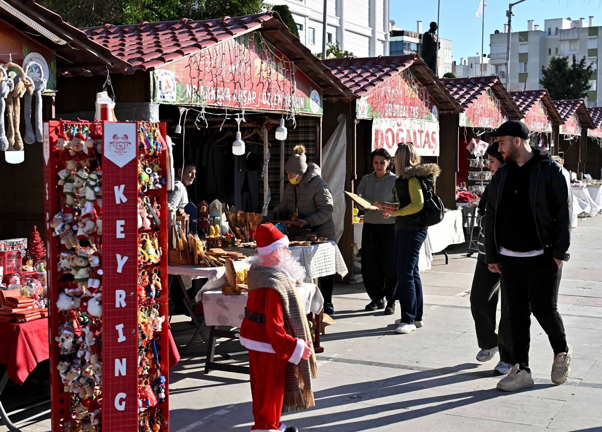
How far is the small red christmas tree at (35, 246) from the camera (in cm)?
579.7
